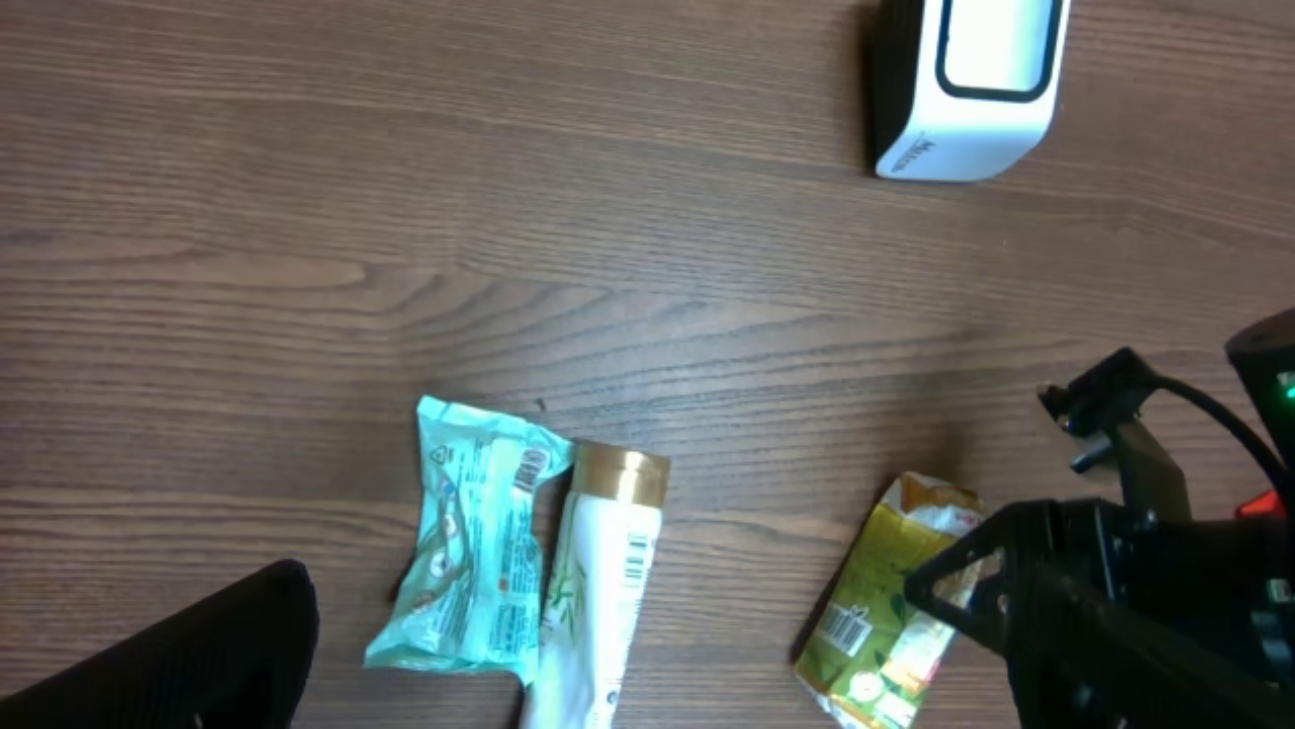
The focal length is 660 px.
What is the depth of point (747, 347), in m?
0.381
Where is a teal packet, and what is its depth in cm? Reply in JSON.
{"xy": [460, 628], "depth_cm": 30.2}
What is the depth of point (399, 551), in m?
0.333
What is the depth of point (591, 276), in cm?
36.7
